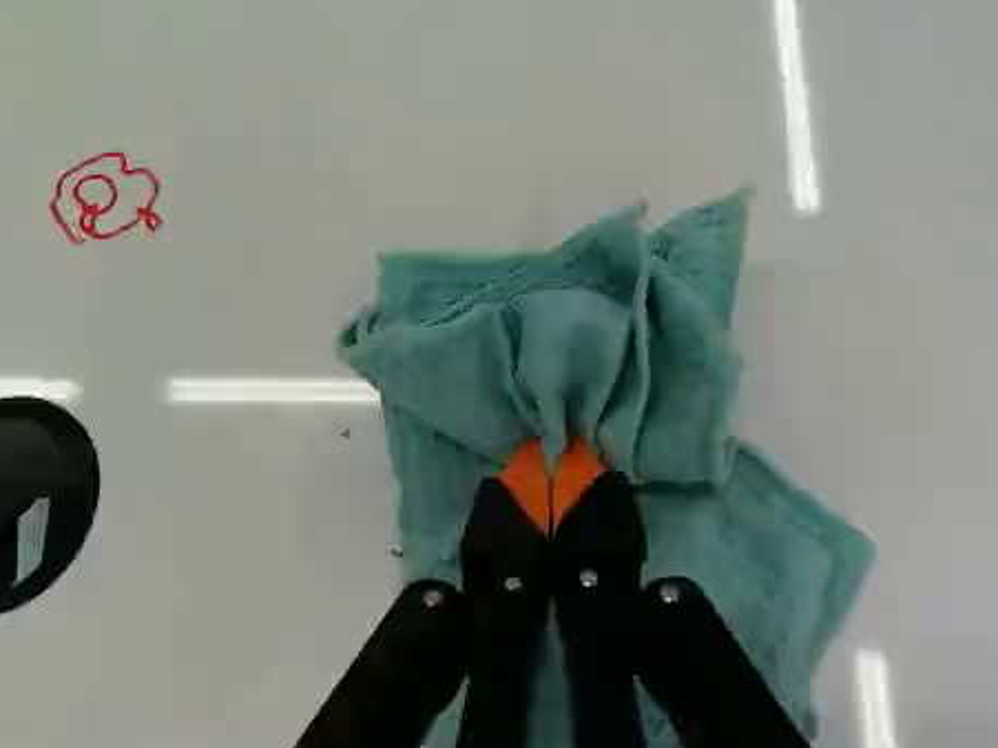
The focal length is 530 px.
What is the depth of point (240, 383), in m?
0.227
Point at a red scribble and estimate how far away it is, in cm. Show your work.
Pixel: (109, 200)
Opposite edges: (49, 204), (160, 188)
Size in pixels = sqrt((160 - 49)^2 + (204 - 188)^2) = 112 px
Physical size ≈ 5.6 cm
Distance from the camera = focal length * physical size / size in pixels = 530 * 5.6 / 112 = 26.5 cm
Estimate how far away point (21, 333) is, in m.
0.234
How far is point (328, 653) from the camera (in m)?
0.200
